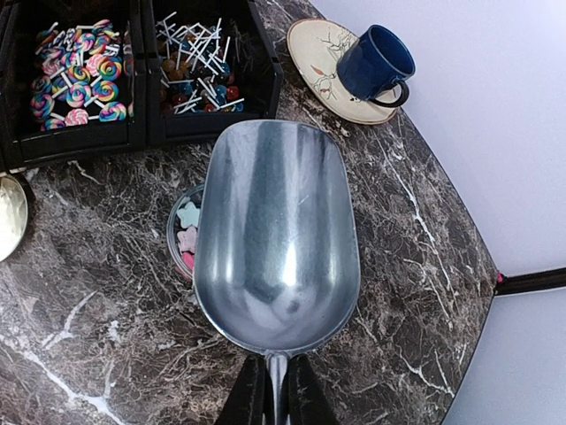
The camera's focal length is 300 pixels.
Ranking the surface at (392, 300) and the surface at (430, 248) by distance from the camera, which comes out farther? Reply in plain English. -> Of the surface at (392, 300) and the surface at (430, 248), the camera is farther from the surface at (430, 248).
Ranking the surface at (134, 65) and the surface at (134, 251) by distance from the camera, which comes out farther? Reply in plain English. -> Of the surface at (134, 65) and the surface at (134, 251), the camera is farther from the surface at (134, 251).
Ranking the surface at (228, 259) and the surface at (337, 75) by distance from the camera, which comes out farther? Reply in plain English. -> Of the surface at (228, 259) and the surface at (337, 75), the camera is farther from the surface at (337, 75).
Tell me the distance between the surface at (134, 251) and the surface at (337, 75). Use m. Reply in plain English. -> The straight-line distance between the surface at (134, 251) and the surface at (337, 75) is 0.357 m.
How far apart are the surface at (17, 148) and the surface at (228, 259) in real space, point to point? Use m. Reply in plain English. -> A straight line from the surface at (17, 148) to the surface at (228, 259) would be 0.202 m long.
camera to the surface at (17, 148) distance pls
Use m. Reply in plain English. -> The estimated depth of the surface at (17, 148) from the camera is 0.169 m.
